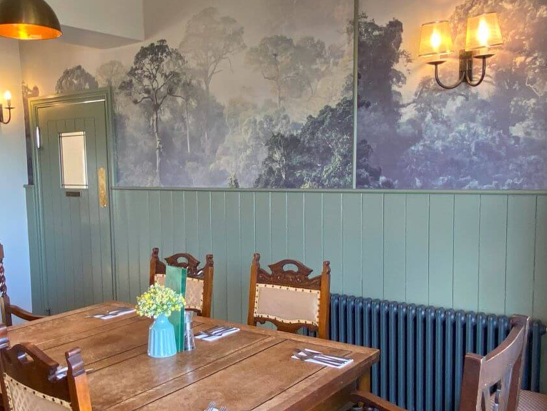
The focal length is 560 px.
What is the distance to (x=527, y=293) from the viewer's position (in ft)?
8.68

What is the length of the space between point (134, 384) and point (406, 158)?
181 cm

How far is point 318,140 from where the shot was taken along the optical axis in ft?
10.5

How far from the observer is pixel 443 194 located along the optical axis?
281 cm

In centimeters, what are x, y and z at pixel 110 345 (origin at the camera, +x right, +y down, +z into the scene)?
(-65, 56, 217)

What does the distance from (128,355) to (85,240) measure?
2600mm

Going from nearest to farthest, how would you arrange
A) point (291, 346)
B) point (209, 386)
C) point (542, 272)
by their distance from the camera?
1. point (209, 386)
2. point (291, 346)
3. point (542, 272)

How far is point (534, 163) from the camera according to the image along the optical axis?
261cm

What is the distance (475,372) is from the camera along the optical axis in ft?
4.00

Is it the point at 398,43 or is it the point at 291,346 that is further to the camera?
the point at 398,43

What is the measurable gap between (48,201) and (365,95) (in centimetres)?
298

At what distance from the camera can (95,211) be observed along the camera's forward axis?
14.3 ft

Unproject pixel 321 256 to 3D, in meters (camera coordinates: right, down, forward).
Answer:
(0.28, 0.29, 3.21)

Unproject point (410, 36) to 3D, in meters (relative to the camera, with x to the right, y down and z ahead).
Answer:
(0.68, -0.85, 2.88)

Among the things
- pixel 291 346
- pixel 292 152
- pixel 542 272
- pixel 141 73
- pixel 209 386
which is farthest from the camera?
pixel 141 73

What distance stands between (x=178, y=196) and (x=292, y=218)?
3.08 ft

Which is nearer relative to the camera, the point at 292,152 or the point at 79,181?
the point at 292,152

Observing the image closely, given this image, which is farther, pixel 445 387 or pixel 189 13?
pixel 189 13

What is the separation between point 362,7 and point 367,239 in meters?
1.23

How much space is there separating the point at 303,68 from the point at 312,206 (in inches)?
31.2

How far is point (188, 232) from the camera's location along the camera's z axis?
378 cm

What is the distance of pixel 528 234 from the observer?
103 inches

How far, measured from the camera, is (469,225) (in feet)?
9.05
